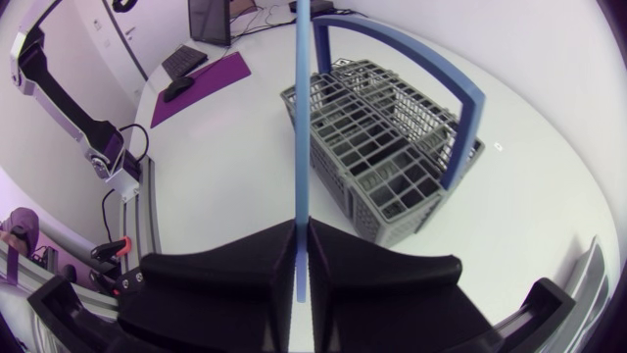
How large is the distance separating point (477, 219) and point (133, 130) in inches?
35.61

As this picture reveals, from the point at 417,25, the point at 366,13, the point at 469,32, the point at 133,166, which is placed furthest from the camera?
the point at 366,13

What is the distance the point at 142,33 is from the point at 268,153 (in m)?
2.566

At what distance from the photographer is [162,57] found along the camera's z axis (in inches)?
77.48

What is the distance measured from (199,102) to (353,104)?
0.483 m

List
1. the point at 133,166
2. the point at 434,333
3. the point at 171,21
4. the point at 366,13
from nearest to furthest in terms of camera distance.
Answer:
the point at 434,333 → the point at 133,166 → the point at 366,13 → the point at 171,21

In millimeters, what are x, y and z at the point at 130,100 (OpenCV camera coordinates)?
(-2005, -747, 1915)

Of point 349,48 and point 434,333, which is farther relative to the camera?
point 349,48

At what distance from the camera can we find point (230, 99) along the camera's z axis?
529mm

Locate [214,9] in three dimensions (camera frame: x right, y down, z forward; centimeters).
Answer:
(-39.0, -67.2, 73.0)

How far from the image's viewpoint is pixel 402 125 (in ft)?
0.683

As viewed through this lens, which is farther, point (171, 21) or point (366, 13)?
point (171, 21)

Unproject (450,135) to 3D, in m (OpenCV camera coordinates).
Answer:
(0.154, -0.031, 0.198)

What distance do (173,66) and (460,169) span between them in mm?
1078

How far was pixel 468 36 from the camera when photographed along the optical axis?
0.433 metres

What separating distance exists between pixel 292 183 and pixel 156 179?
1.039 feet

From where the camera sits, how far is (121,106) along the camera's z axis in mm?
1723

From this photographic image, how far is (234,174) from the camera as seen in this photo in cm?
37.7

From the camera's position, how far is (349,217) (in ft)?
0.906

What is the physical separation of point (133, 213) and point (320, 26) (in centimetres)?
43.2

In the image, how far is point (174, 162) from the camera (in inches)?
17.02

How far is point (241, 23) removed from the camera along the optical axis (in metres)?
1.042

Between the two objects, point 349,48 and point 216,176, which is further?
point 349,48
